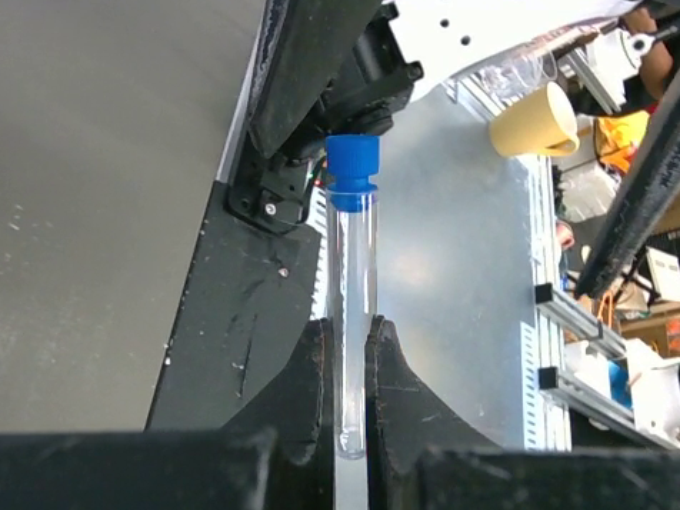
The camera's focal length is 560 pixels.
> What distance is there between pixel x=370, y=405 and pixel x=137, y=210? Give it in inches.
My estimate is 13.5 in.
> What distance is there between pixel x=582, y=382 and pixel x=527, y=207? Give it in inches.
My estimate is 10.9 in.
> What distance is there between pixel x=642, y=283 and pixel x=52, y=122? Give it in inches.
My estimate is 127.2 in.
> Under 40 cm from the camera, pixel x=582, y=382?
no
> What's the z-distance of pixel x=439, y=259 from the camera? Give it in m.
Pixel x=439, y=259 sits about 0.649 m away.
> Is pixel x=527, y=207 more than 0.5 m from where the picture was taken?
yes
